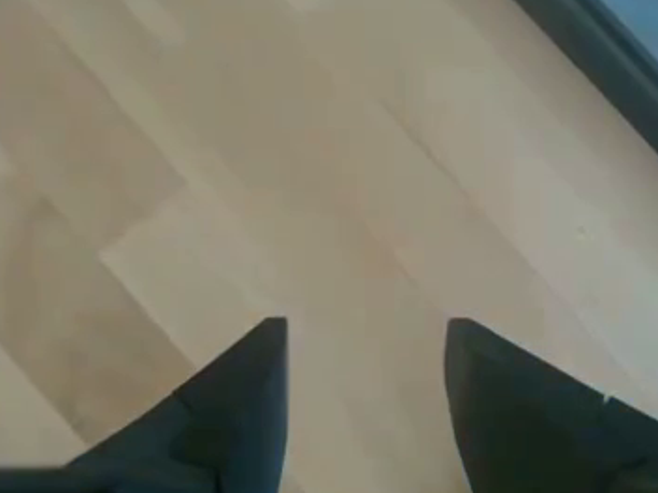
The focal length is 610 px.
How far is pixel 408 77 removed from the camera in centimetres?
29.1

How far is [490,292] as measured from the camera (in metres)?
0.27

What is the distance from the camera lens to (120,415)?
22.5 centimetres

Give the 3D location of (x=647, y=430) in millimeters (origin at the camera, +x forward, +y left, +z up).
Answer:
(67, -35, -20)

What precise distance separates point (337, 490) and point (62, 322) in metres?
0.12

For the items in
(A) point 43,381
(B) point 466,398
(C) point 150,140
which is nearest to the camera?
(B) point 466,398

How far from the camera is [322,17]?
28.8 cm

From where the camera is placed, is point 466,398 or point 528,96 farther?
point 528,96

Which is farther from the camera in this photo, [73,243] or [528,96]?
[528,96]

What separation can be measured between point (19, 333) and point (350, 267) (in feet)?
0.44

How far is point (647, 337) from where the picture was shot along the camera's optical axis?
28.8 cm

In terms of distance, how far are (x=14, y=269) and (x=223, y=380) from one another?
0.18m

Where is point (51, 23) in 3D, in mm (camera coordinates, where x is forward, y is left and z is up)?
(255, 119, 96)

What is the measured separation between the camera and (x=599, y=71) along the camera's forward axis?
0.31m

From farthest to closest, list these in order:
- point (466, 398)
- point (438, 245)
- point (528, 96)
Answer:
point (528, 96)
point (438, 245)
point (466, 398)

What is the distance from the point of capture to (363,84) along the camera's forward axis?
0.28 m

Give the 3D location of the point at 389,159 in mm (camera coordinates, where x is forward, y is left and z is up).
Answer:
(278, -27, 39)

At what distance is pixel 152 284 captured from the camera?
0.24m

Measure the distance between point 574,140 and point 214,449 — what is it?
0.29 m

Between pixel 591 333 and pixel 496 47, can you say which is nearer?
pixel 591 333

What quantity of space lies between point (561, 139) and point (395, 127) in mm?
86

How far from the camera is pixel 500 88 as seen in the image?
302 mm

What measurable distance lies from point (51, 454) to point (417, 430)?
14.2 cm
